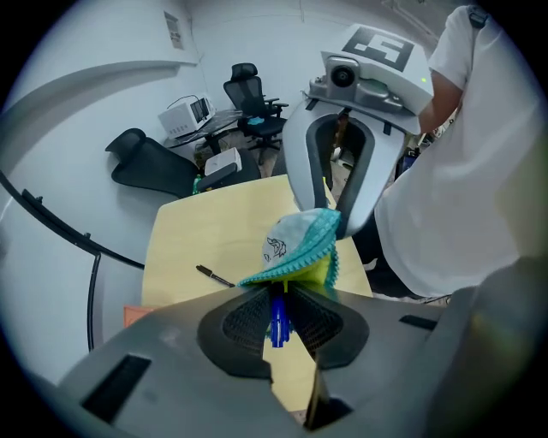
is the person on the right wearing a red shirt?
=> no, the person's shirt is white.
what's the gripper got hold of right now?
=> it's holding the edge of a small zippered pouch.
Using depth, how far is the pencil pouch near x=296, y=245 from the spot at x=307, y=257?
=> ~0.012 m
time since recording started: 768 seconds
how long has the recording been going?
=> 768 seconds
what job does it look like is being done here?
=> handling a pencil pouch, maybe packing pens
